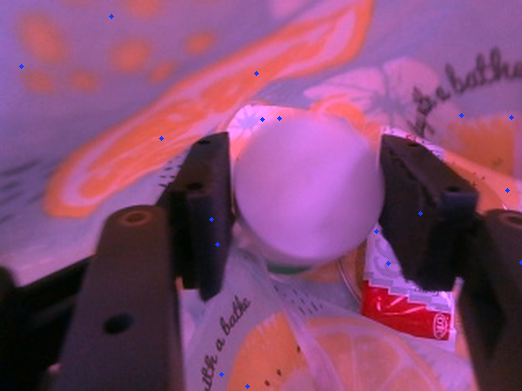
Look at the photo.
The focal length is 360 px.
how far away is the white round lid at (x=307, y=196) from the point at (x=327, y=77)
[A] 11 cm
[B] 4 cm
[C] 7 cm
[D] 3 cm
A
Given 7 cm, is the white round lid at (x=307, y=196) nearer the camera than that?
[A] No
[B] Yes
A
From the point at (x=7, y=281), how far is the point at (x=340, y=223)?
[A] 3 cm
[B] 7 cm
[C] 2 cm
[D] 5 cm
B
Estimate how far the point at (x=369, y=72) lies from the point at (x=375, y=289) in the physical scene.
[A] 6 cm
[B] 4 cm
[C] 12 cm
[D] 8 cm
C
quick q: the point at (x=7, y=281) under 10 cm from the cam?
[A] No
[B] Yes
B
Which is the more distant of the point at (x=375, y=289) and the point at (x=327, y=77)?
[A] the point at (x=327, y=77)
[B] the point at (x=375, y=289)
A
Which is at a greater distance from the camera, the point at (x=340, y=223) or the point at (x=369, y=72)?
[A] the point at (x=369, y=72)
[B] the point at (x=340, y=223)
A
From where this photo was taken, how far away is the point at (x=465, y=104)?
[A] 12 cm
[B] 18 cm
B
